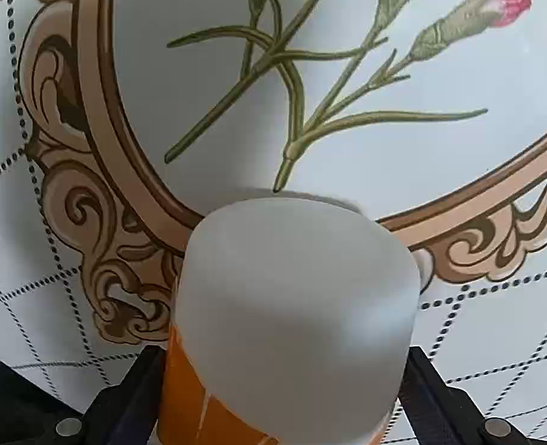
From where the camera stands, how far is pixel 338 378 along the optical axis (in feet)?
0.271

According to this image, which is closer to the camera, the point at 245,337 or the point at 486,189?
the point at 245,337

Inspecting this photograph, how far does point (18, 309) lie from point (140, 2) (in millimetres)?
204

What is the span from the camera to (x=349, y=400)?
0.082 m

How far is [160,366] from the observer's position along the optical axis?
0.329 ft

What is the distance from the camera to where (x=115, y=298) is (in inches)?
6.79

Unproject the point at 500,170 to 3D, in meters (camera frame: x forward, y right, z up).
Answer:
(0.109, 0.077, 0.019)

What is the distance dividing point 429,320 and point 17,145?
0.200 m

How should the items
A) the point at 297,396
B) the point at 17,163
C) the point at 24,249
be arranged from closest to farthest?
1. the point at 297,396
2. the point at 17,163
3. the point at 24,249

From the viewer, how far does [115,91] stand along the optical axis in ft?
0.391

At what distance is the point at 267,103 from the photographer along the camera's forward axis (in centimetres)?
11.4

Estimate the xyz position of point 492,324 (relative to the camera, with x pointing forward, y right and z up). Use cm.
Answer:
(14.1, 9.9, -4.4)

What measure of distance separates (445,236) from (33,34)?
0.177 meters

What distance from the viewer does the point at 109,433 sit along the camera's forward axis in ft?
0.220

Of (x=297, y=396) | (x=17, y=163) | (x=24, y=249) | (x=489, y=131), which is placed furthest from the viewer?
(x=24, y=249)

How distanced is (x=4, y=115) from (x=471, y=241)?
203 mm

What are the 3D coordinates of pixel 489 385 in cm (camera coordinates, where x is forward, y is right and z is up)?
(16.1, 11.7, -8.6)

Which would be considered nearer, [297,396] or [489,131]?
[297,396]

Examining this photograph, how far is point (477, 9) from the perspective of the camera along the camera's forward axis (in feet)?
0.282

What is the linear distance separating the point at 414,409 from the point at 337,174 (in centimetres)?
7.9

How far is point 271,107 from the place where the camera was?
115 millimetres

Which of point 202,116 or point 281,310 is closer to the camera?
point 281,310

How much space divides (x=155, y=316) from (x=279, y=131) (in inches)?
4.39
